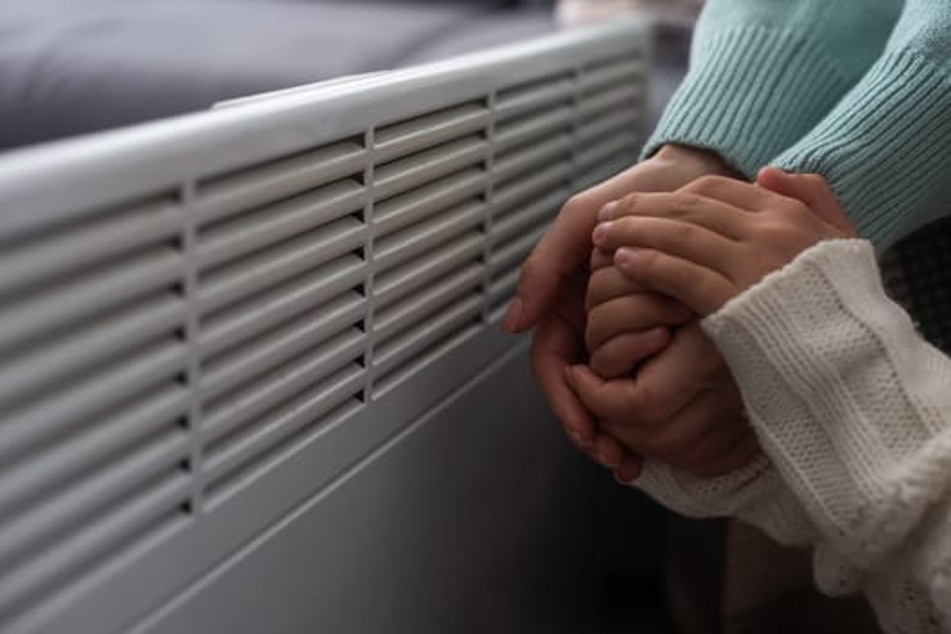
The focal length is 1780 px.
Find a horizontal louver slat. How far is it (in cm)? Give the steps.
Pixel: (276, 180)
Edge pixels: (194, 205), (366, 153)
Size in pixels = √((366 - 194)² + (205 - 153)²) = 180 px
True size ≈ 8.5 cm
Depth = focal length × true size / size in pixels = 1780 × 8.5 / 180 = 84.1 cm
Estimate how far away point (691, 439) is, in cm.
93.5
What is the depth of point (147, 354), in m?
0.796
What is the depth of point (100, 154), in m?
0.751
